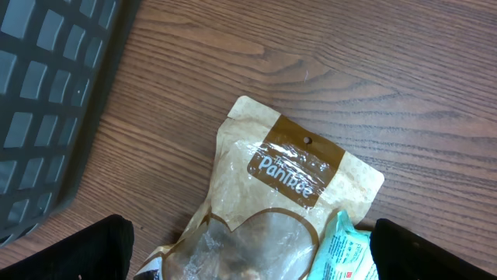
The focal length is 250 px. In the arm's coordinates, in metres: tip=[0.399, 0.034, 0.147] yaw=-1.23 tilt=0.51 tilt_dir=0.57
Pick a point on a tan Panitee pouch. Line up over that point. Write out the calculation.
Tan Panitee pouch: pixel (289, 179)
Spot straight below the gripper: (267, 185)
Gap right in the picture ≈ 0.019 m
Gap up in the picture ≈ 0.005 m
Picture right, in the arm's axes = (cos(yaw), sin(yaw)) = (cos(-1.23), sin(-1.23)) = (0.334, -0.942)
Picture up, in the arm's axes = (-sin(yaw), cos(yaw)) = (0.942, 0.334)
Move = gap right × picture right + gap up × picture up = 0.019 × (0.334, -0.942) + 0.005 × (0.942, 0.334) = (0.011, -0.016) m
Goal = tip + move = (0.399, 0.034) + (0.011, -0.016) = (0.410, 0.018) m
Length of the move = √(0.011² + (-0.016)²) = 0.019 m
Already lined up (within 0.02 m)? 0.019 < 0.02, so yes
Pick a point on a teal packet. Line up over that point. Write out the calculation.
Teal packet: pixel (344, 261)
Spot straight below the gripper: (267, 185)
Gap right in the picture ≈ 0.064 m
Gap up in the picture ≈ -0.060 m
Picture right, in the arm's axes = (cos(yaw), sin(yaw)) = (cos(-1.23), sin(-1.23)) = (0.334, -0.942)
Picture up, in the arm's axes = (-sin(yaw), cos(yaw)) = (0.942, 0.334)
Move = gap right × picture right + gap up × picture up = 0.064 × (0.334, -0.942) + (-0.060) × (0.942, 0.334) = (-0.035, -0.080) m
Goal = tip + move = (0.399, 0.034) + (-0.035, -0.080) = (0.364, -0.046) m
Length of the move = √((-0.035)² + (-0.080)²) = 0.087 m
Already lined up (within 0.02 m)? 0.087 ≥ 0.02, so no
